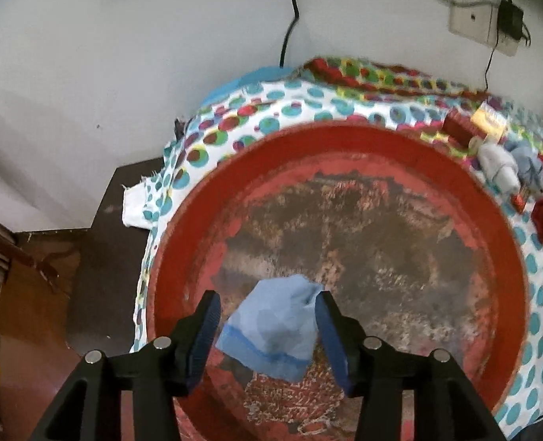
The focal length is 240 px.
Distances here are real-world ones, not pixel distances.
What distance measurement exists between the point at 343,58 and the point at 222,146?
0.809 feet

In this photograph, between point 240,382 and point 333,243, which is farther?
point 333,243

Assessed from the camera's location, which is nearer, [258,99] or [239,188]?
[239,188]

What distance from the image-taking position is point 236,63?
345 mm

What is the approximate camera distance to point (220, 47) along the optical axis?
31.7 cm

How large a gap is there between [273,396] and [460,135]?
35.9 cm

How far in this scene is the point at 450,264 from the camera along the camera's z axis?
0.17 m

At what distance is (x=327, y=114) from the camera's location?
27.2 cm

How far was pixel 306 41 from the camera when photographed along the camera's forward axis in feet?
0.99

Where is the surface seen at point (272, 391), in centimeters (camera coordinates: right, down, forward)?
(0.1, 12.9, 15.1)

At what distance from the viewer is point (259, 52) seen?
32.5cm

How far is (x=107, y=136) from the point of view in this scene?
48.2 cm

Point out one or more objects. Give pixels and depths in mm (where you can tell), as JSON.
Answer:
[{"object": "small folded light-blue cloth", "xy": [271, 330], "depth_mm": 143}, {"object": "round red tray", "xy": [500, 234]}]

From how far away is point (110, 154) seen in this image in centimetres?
53.7

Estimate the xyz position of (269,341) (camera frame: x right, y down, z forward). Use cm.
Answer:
(-0.1, 7.7, 14.1)

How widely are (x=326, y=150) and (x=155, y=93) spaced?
364 millimetres

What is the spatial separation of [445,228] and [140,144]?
0.61 metres

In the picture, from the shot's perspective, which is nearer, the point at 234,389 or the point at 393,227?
the point at 234,389
